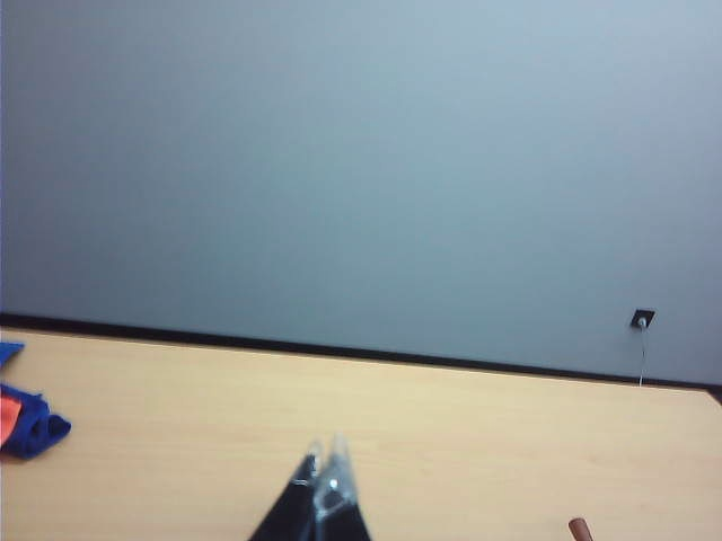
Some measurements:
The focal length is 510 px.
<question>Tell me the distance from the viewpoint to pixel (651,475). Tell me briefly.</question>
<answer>I'd say 0.72 metres.</answer>
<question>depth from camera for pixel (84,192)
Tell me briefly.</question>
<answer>The camera is 1.69 metres from pixel (84,192).</answer>
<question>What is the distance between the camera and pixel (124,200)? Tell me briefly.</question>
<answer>It's 1.71 metres away.</answer>
